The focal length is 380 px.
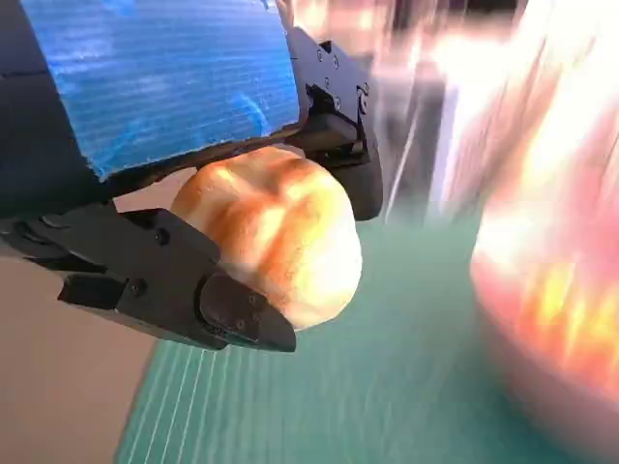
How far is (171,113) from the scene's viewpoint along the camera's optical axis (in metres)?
0.060

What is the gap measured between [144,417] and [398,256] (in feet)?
0.962

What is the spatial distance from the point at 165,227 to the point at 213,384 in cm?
23.2

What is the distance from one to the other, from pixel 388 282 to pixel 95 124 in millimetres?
358

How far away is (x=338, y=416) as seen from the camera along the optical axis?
260 millimetres

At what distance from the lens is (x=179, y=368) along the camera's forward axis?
11.60 inches

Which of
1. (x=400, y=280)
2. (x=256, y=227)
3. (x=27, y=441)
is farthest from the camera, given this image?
(x=400, y=280)

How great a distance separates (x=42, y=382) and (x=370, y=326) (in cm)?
26.2

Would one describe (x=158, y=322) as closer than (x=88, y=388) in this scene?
Yes

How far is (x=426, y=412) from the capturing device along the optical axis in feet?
0.860

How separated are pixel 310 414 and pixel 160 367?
0.124 m

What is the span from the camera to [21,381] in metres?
0.283

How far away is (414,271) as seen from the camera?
0.406 m

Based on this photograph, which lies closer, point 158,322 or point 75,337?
point 158,322

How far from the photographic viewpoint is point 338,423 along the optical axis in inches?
10.03

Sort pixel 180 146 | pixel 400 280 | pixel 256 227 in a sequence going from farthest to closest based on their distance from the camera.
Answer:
pixel 400 280 > pixel 256 227 > pixel 180 146

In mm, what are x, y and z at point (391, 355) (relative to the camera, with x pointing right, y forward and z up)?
(67, 306, -98)

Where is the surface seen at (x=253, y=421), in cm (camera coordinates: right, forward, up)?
(-3.7, 25.6, -12.7)

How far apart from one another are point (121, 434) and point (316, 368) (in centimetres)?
14.1

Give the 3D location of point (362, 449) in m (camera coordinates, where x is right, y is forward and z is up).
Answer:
(0.034, 0.240, -0.137)

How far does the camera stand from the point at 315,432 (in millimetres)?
249

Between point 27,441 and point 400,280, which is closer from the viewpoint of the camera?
point 27,441

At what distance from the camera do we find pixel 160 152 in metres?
0.060
